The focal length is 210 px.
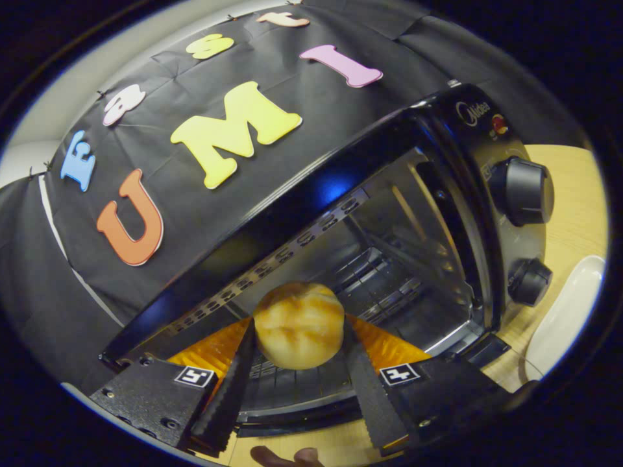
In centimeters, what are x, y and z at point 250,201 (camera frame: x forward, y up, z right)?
(53.6, 9.9, -16.2)

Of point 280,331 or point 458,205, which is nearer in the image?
point 458,205

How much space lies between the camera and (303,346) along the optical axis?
0.104 meters

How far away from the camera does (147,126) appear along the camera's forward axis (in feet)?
1.488

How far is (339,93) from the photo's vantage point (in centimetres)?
48.4

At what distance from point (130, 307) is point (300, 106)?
1.013m

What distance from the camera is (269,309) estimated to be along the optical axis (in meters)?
0.122

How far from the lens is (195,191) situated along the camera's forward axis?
517mm

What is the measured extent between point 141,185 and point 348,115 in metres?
0.691

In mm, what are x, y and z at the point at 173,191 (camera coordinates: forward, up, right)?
(506, 148, -407)

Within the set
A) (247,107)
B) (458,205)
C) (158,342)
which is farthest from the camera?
(247,107)

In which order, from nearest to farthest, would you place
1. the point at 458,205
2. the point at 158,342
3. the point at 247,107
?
the point at 458,205 < the point at 158,342 < the point at 247,107

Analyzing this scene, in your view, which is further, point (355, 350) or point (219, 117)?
point (219, 117)

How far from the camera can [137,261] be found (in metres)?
0.505

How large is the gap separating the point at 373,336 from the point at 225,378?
0.272 feet

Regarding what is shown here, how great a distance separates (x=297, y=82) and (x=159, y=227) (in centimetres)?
67.0

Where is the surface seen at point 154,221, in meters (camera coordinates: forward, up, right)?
(0.504, 0.046, -0.484)

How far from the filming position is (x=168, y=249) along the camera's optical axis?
0.523 metres

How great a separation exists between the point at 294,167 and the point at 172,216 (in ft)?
1.291

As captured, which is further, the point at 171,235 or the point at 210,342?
the point at 171,235

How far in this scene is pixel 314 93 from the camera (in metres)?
0.486

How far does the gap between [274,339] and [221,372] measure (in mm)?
46

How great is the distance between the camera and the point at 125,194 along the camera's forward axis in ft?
1.549
